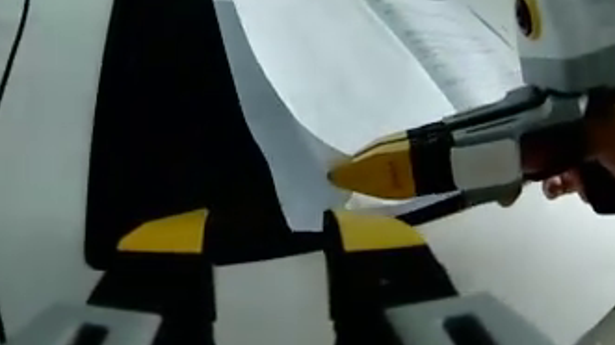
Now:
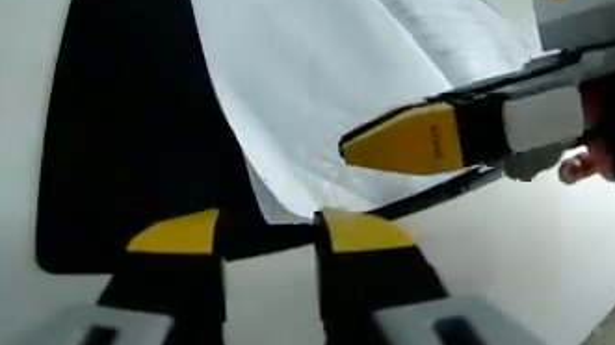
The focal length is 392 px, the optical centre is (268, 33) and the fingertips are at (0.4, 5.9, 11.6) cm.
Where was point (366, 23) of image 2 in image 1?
[382, 51]
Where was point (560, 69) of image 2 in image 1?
[520, 112]
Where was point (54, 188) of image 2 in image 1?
[102, 196]
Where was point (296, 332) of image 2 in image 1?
[310, 326]
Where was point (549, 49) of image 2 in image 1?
[527, 84]
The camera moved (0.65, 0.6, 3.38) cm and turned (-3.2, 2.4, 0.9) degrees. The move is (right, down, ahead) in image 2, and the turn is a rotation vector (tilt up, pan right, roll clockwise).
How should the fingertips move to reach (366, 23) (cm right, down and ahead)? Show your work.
Same point in image 1: (382, 51)
Lens distortion: small
Corrected for the turn = (382, 51) rotated by (3.2, -2.4, -0.9) degrees = (364, 27)
Parallax in y = 27 - 23 = 4 px, too small to triangulate
Estimated depth ≈ 35.0 cm
Right of the camera ≈ 8.9 cm
Down from the camera ≈ -0.9 cm
From the fingertips = (right, down, depth) - fingertips = (8.9, -0.9, 35.0) - (0.4, 5.9, 11.6) = (8.5, -6.8, 23.4) cm
Between the fingers? no
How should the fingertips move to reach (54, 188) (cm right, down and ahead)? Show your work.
Same point in image 1: (102, 196)
Lens distortion: too large to triangulate
Estimated depth ≈ 17.7 cm
Right of the camera ≈ -11.6 cm
Down from the camera ≈ 8.4 cm
From the fingertips = (right, down, depth) - fingertips = (-11.6, 8.4, 17.7) - (0.4, 5.9, 11.6) = (-12.0, 2.5, 6.1) cm
Between the fingers? no
